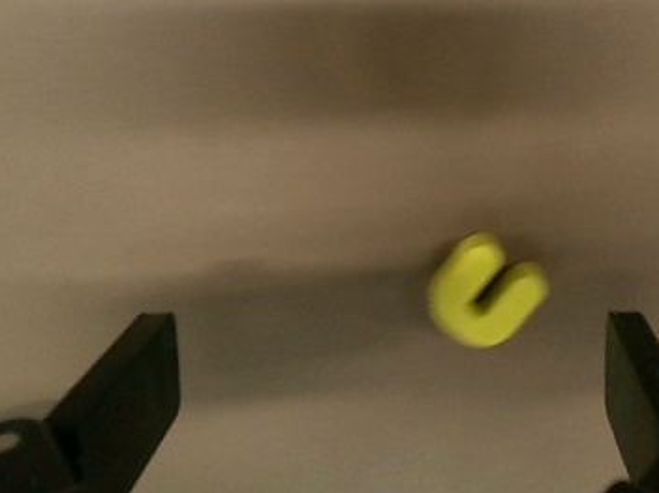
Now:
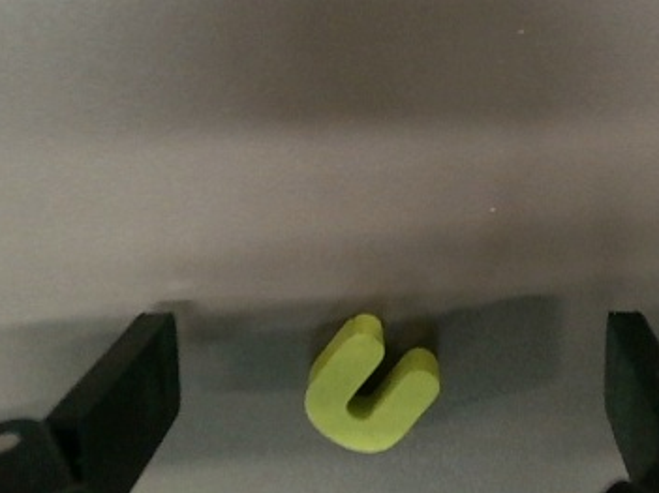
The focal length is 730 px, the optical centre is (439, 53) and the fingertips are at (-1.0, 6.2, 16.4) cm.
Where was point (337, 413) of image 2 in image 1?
[460, 311]
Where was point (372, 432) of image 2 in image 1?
[488, 328]
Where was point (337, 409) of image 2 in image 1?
[460, 308]
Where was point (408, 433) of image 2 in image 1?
[513, 335]
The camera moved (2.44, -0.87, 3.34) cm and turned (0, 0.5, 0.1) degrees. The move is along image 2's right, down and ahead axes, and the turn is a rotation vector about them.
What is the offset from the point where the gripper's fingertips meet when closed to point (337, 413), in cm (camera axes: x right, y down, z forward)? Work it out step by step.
Match in image 1: (460, 311)
Lens distortion: small
Corrected for the turn = (460, 311) rotated by (0, -0.5, -0.1) degrees = (454, 311)
Disparity in x = 454 - 337 = 117 px
Pixels from centre = 454 - 439 = 15 px
Depth = (focal length · move right - pixels from centre · move ahead) / disparity = (730 · 2.44 - 15 · 3.34) / 117 = (1781.2 - 50.1) / 117 = 1731.1 / 117 = 14.8 cm
Right of the camera = (x - centre x) · depth / focal length = (337 - 439) · 14.8 / 730 = -2.1 cm
Down from the camera = (y - centre y) · depth / focal length = (413 - 53) · 14.8 / 730 = 7.3 cm
From the fingertips = (right, down, depth) - fingertips = (-2.1, 7.3, 14.8) - (-1.0, 6.2, 16.4) = (-1.1, 1.1, -1.6) cm
If I closed now, would that point be between the fingertips? yes
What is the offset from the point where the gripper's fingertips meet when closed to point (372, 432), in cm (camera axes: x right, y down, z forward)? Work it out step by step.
Match in image 1: (488, 328)
Lens distortion: small
Corrected for the turn = (488, 328) rotated by (0, -0.5, -0.1) degrees = (482, 328)
Disparity in x = 482 - 372 = 110 px
Pixels from centre = 482 - 439 = 43 px
Depth = (focal length · move right - pixels from centre · move ahead) / disparity = (730 · 2.44 - 43 · 3.34) / 110 = (1781.2 - 143.62) / 110 = 1637.58 / 110 = 14.9 cm
Right of the camera = (x - centre x) · depth / focal length = (372 - 439) · 14.9 / 730 = -1.4 cm
Down from the camera = (y - centre y) · depth / focal length = (432 - 53) · 14.9 / 730 = 7.7 cm
From the fingertips = (right, down, depth) - fingertips = (-1.4, 7.7, 14.9) - (-1.0, 6.2, 16.4) = (-0.4, 1.5, -1.5) cm
If I closed now, would that point be between the fingertips? maybe
